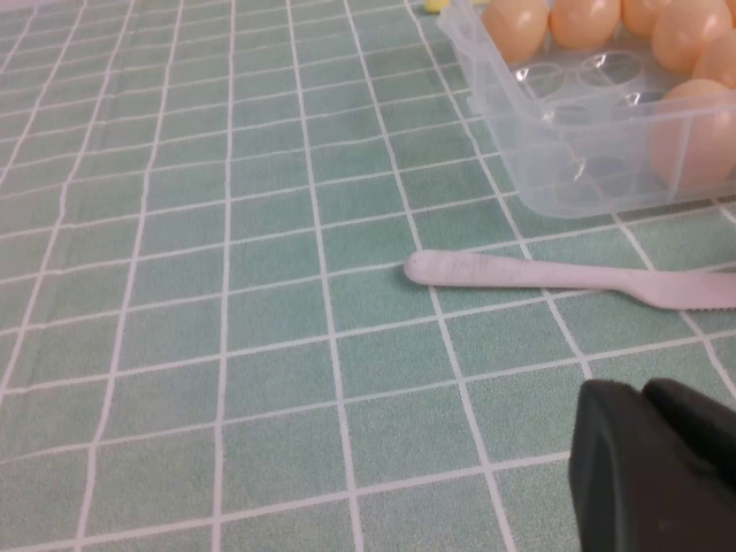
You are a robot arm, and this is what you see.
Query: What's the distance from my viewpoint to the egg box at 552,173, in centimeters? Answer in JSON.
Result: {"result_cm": 31.0}
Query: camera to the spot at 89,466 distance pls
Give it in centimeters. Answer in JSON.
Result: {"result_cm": 27.0}
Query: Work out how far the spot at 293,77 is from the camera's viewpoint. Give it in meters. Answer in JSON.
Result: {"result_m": 0.499}
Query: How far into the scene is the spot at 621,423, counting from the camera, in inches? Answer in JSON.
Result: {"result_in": 3.8}
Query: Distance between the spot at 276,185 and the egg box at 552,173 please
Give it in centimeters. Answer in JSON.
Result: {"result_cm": 16.0}
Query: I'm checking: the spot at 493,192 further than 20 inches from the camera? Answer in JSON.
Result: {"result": false}
